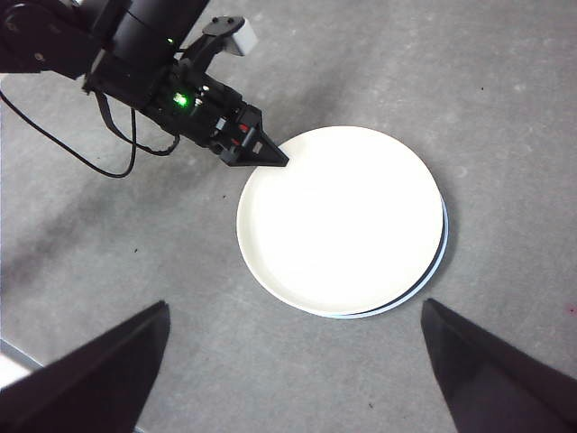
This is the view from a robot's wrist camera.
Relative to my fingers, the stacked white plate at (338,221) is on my right.
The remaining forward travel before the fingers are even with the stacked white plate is 29.8 cm.
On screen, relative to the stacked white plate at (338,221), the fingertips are lower.
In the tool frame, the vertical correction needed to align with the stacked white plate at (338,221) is 9.1 cm down.
